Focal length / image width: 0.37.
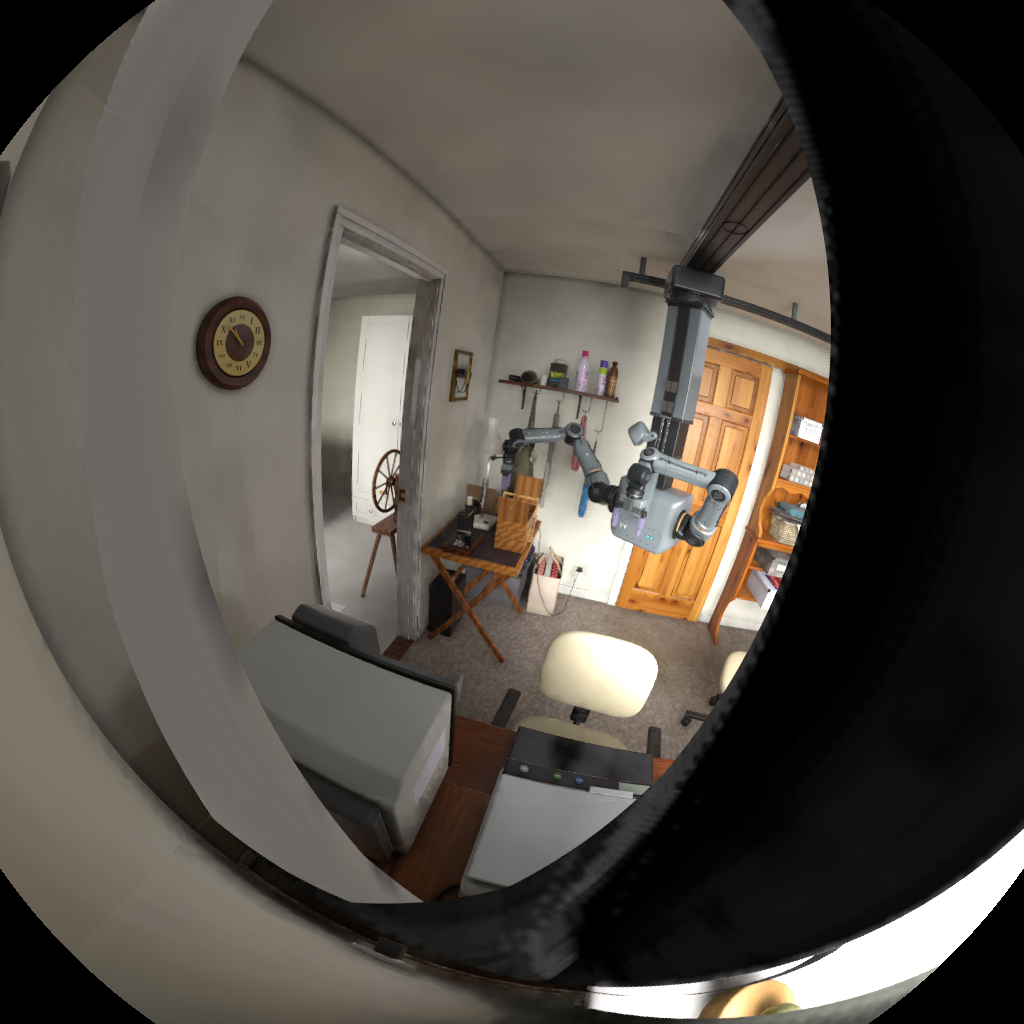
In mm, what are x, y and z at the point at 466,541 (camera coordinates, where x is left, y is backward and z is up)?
(240, -1973, -156)

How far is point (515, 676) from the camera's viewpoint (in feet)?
6.593

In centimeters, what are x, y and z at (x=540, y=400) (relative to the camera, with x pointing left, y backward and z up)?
(-19.5, -249.8, 76.4)

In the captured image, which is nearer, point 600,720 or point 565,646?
point 565,646

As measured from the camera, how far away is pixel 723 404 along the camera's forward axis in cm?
215.7

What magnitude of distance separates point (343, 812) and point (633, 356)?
259.0cm

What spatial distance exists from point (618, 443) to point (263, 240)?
7.555 feet

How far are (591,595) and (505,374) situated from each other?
5.853 ft

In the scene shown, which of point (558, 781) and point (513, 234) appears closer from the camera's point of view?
point (558, 781)

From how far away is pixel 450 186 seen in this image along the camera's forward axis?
1.036 meters

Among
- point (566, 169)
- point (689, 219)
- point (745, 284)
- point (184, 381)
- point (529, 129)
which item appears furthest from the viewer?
point (745, 284)

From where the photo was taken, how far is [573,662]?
112.1 centimetres

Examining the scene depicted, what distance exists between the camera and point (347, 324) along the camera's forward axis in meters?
3.512

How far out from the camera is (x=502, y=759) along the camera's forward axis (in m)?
0.818

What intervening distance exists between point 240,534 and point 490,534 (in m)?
1.527

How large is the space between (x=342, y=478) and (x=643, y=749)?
13.261 feet

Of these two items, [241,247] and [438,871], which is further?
[241,247]

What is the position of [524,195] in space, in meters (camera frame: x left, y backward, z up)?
(-0.048, -1.079, 1.208)

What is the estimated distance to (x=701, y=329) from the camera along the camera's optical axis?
4.076ft

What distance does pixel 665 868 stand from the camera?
2.14 inches

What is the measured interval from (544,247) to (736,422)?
164.3 cm

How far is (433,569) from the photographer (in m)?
2.284

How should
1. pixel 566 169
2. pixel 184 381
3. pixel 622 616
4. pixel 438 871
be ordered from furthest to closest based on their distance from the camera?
pixel 622 616 > pixel 566 169 > pixel 184 381 > pixel 438 871
